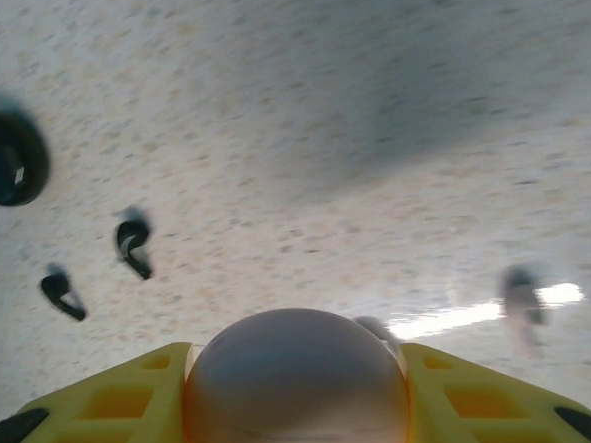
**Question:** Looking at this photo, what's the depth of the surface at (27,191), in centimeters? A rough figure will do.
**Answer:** 20

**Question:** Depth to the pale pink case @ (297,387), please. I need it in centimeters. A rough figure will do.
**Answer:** 7

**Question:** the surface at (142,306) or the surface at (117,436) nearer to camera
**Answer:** surface at (117,436)

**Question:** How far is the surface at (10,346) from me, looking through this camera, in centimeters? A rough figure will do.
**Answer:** 27

